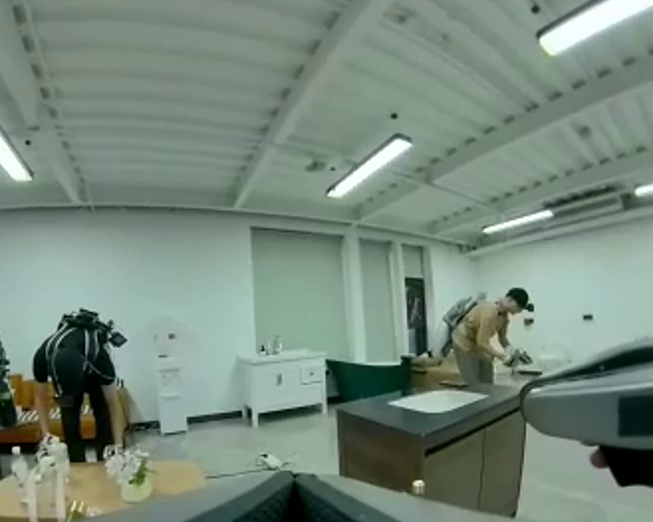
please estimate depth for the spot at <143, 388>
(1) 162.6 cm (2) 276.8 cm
(2) 276.8 cm
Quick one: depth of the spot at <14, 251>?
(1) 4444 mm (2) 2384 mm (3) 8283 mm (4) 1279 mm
(2) 2384 mm
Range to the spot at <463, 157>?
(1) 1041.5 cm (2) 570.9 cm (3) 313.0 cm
(3) 313.0 cm
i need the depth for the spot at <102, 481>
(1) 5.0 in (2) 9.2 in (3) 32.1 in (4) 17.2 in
(3) 32.1 in
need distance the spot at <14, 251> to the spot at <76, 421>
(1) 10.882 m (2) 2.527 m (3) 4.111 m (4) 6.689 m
(2) 2.527 m
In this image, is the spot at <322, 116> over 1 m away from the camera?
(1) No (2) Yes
(2) Yes
